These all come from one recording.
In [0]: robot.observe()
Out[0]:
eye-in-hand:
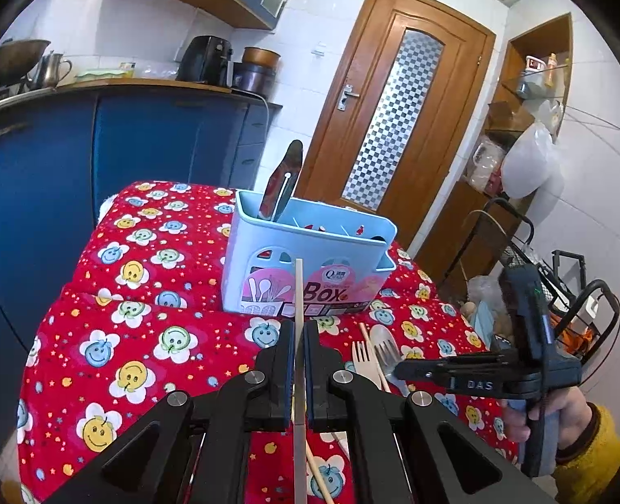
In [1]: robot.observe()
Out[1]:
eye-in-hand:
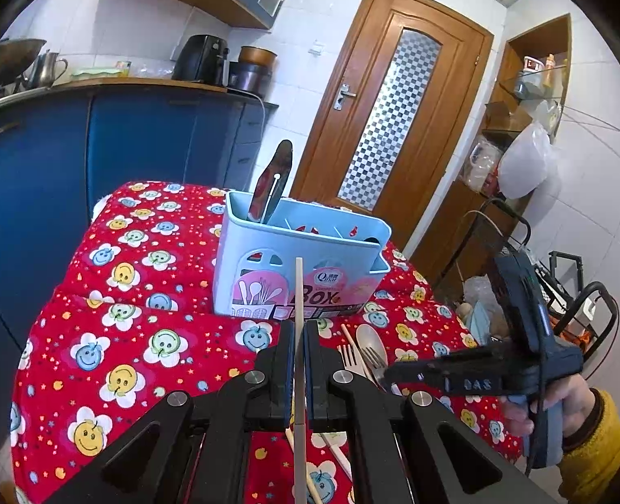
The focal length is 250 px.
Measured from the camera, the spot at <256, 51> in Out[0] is 42.7 inches away.
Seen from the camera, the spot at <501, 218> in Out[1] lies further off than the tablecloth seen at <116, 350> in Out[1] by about 22.7 inches.
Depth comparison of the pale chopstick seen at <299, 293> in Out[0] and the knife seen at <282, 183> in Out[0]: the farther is the knife.
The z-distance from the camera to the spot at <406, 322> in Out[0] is 12.6 inches.
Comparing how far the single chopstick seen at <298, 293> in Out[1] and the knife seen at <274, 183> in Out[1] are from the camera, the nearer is the single chopstick.
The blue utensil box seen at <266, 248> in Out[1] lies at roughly 8.1 inches from the camera.
